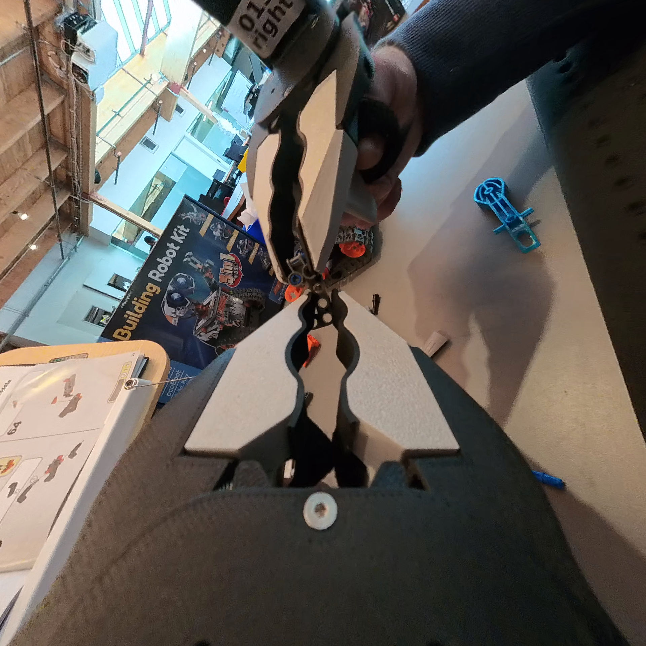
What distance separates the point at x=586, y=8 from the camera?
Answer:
16.1 centimetres.
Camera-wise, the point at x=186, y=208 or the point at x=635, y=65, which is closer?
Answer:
The point at x=635, y=65.
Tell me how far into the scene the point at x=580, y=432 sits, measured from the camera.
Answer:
14.4 centimetres.
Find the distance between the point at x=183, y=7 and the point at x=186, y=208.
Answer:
707.9 centimetres.
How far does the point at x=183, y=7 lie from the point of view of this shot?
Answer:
467.2 centimetres.
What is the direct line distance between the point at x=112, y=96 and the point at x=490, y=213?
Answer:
681.5 centimetres.
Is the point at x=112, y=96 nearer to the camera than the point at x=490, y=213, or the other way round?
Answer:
The point at x=490, y=213.
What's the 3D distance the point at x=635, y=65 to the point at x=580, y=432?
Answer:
25.1 centimetres.
